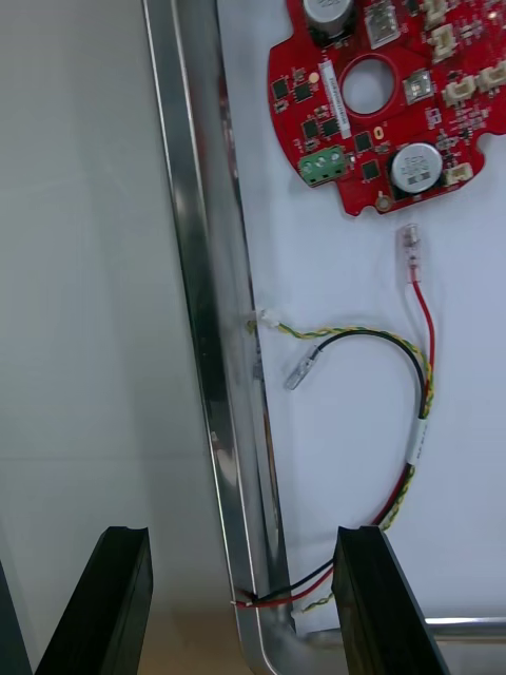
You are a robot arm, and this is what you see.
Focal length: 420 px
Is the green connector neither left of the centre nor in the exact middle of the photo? yes
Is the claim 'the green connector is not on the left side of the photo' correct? yes
